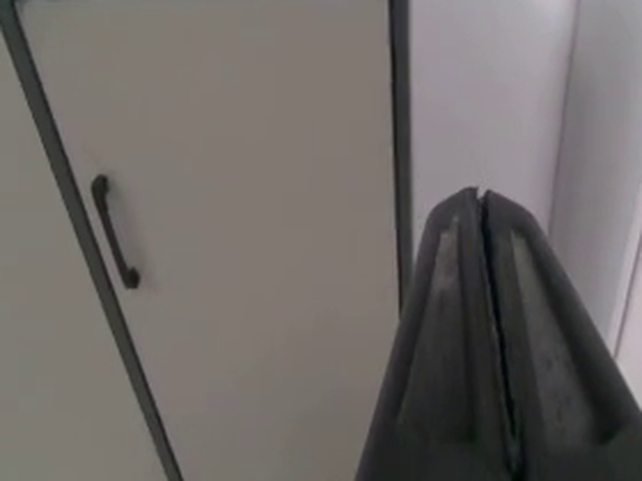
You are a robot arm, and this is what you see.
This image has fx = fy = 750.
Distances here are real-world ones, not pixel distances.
(1) The point at (214, 454) to the point at (257, 53), how far? Round it.
Solution: 46 centimeters
(2) How far does the camera sit from the point at (3, 282)? Round it.
Solution: 67 centimeters
(3) Measure the point at (361, 51) to the point at (154, 124), straight line. Round it.
Solution: 16 centimeters
(4) Any idea how far the point at (150, 216) is from the point at (3, 282)? Round it.
Solution: 16 centimeters
(5) Estimate the distance between the camera and the point at (257, 53). Round it.
Solution: 50 centimeters
(6) What's the depth to the point at (150, 216)? Round it.
Solution: 60 centimeters
(7) Tell me how far into the scene the point at (191, 452) sits, measured from the camera. Round it.
Solution: 80 centimeters
